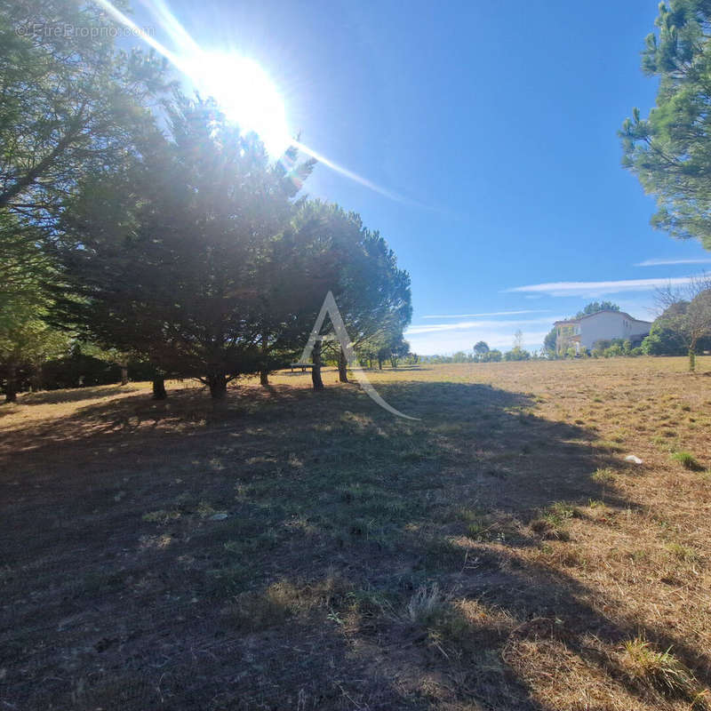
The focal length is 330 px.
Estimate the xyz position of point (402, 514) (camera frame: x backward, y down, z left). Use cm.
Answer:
(-354, 170, -50)

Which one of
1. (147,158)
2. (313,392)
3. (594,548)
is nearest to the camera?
(594,548)

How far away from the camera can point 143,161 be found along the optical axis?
7.24m

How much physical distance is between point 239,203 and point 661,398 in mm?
13348

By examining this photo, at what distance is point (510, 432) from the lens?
7109 millimetres

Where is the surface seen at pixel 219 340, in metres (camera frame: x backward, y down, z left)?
(-9.86, -0.44, 4.07)

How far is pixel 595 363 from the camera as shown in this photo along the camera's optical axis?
28.5m

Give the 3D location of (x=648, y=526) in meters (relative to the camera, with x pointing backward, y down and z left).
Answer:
(-3.09, 1.60, -2.74)

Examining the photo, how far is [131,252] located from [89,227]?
124cm

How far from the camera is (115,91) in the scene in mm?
6281

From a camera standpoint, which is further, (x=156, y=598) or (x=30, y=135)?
(x=30, y=135)

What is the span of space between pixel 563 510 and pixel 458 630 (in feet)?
7.22

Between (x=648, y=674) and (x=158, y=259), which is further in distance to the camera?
(x=158, y=259)

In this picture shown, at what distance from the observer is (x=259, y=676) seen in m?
1.67

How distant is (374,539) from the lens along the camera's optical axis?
9.95 ft

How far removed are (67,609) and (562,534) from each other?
12.7 ft

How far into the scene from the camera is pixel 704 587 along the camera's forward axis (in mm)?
2225

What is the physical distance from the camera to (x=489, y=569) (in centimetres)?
251

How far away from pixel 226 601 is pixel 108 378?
101 ft

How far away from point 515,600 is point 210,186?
33.2ft

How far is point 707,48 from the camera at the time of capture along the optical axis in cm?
579

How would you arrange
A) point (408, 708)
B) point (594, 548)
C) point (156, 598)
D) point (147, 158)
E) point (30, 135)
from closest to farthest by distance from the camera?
1. point (408, 708)
2. point (156, 598)
3. point (594, 548)
4. point (30, 135)
5. point (147, 158)

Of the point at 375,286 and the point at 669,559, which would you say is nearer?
the point at 669,559
